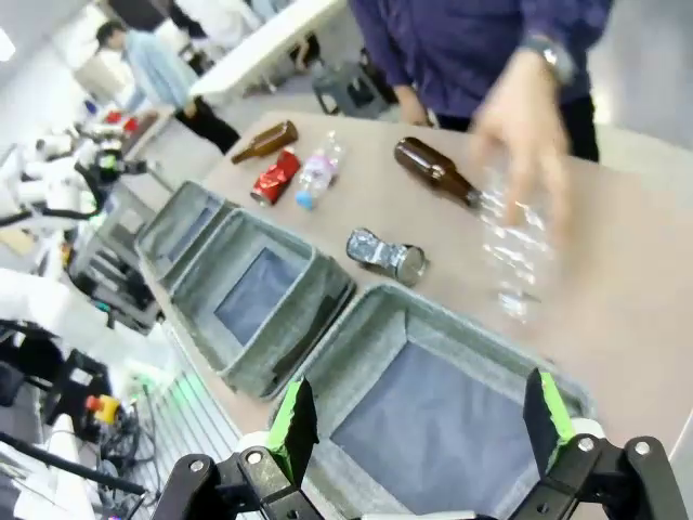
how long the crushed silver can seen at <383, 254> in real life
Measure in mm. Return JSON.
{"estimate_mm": 114}

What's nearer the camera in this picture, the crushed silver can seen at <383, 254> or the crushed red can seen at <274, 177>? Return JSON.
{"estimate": "crushed silver can"}

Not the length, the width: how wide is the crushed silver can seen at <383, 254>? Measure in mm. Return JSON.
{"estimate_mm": 41}

